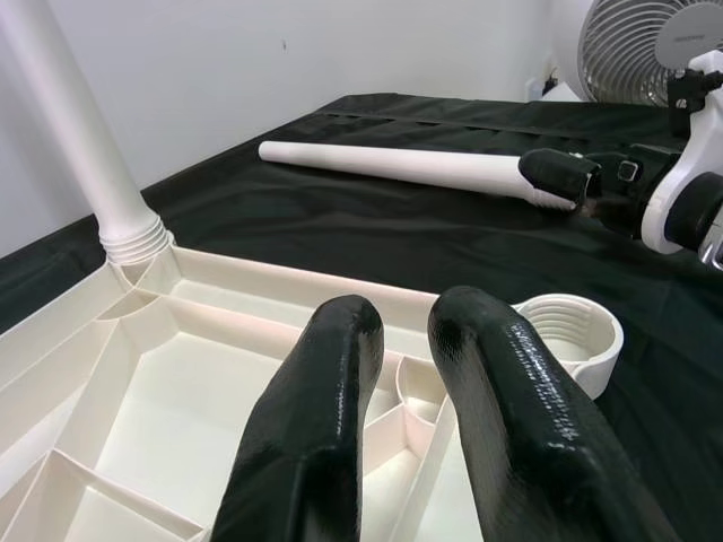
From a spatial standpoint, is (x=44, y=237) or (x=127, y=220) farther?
(x=44, y=237)

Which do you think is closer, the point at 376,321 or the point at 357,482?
the point at 357,482

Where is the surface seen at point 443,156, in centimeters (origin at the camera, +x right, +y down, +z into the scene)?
(8.4, -11.7, 48.3)

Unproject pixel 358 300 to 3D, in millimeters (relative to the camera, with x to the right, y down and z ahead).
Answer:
(-1, 7, 94)

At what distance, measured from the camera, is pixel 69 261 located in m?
0.440

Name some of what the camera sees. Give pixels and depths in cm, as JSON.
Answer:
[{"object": "fan", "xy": [645, 45], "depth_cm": 60.2}]

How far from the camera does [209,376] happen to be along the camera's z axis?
0.959ft

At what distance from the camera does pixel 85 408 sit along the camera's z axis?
0.266m

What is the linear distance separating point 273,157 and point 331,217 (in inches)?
8.47

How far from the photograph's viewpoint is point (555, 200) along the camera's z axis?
0.408 m

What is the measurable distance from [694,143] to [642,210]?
0.159 ft

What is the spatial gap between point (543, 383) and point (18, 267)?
51.6cm

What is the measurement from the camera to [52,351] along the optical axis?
0.956 ft

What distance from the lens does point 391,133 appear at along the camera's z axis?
73.8 cm

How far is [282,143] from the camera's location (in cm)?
65.3

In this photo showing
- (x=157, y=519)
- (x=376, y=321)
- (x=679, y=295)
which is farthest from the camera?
(x=679, y=295)

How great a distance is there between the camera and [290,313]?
335 mm

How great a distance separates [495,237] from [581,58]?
399 millimetres
